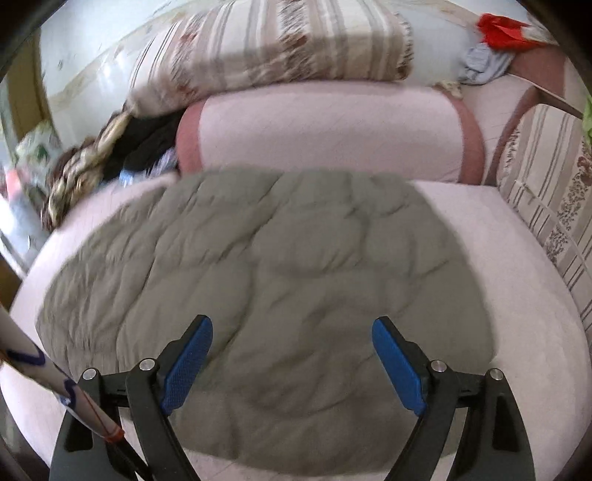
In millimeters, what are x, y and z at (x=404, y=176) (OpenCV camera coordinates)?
(258, -182, 460)

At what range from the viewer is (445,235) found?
188 millimetres

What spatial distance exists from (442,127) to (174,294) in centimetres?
59.2

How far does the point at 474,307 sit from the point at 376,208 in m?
0.13

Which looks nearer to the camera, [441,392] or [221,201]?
[441,392]

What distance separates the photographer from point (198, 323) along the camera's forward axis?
96 mm

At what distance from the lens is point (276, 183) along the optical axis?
246 mm

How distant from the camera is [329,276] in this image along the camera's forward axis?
0.534ft

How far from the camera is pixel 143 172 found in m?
0.54

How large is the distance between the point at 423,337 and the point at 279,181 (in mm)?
212

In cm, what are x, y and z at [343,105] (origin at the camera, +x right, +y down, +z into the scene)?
(10.9, -32.2, 40.3)

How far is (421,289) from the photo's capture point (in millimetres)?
154

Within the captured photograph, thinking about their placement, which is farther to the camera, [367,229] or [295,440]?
[367,229]

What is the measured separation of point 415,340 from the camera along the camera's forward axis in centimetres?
12.8

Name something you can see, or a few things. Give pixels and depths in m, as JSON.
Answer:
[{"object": "jacket", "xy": [281, 259], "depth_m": 0.171}]

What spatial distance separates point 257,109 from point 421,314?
493mm

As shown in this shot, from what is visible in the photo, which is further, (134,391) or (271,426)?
(271,426)

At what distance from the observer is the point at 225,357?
12.9 centimetres
